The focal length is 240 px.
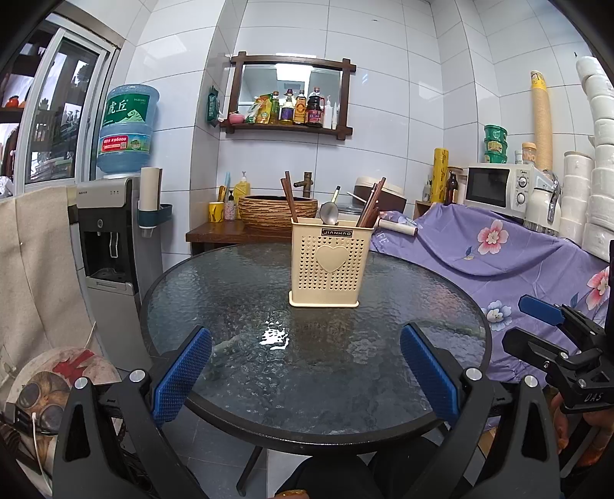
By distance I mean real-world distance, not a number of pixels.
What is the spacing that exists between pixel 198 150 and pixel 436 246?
3.863 feet

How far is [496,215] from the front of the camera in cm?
78.4

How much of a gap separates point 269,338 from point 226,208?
1.041m

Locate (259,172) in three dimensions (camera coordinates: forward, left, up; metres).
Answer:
(1.321, 0.282, 0.508)

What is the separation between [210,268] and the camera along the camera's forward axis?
1.887ft

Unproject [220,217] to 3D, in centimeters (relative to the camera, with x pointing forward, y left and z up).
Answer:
(121.3, 47.2, 22.5)

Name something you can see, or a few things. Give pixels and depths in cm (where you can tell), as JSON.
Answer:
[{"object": "round glass table", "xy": [215, 291]}, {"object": "cream utensil holder", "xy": [330, 263], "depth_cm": 41.1}, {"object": "metal spoon", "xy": [329, 214], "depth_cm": 41.2}]

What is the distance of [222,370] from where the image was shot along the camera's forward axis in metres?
0.262

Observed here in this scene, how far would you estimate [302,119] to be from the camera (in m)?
1.167

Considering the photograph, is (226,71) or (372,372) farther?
(226,71)

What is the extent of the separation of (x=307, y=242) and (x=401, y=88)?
1528 millimetres

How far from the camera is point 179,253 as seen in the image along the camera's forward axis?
40.10 inches

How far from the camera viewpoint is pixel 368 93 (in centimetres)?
120.6

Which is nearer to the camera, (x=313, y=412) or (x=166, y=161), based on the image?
(x=313, y=412)

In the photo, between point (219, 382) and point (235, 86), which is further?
point (235, 86)

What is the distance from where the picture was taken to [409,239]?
3.169ft

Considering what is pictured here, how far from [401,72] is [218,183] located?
1463mm

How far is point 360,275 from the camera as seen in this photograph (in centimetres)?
42.8
